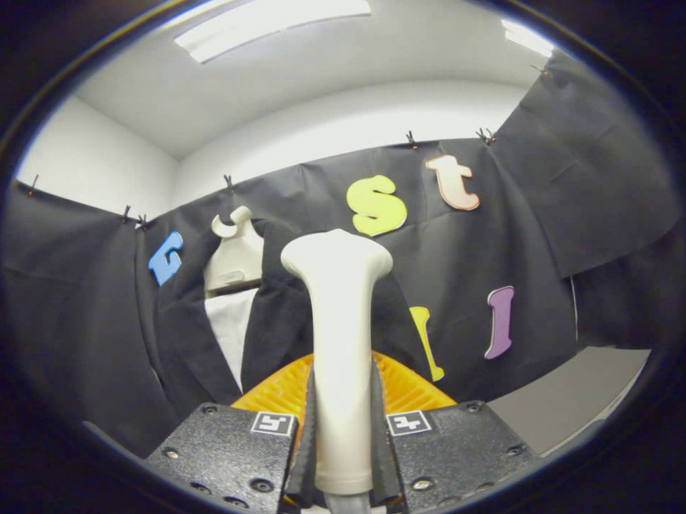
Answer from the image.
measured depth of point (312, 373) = 0.104m
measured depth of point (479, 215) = 0.712m
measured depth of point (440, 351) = 0.618m
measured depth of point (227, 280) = 0.278m
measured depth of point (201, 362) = 0.219m
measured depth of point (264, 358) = 0.212m
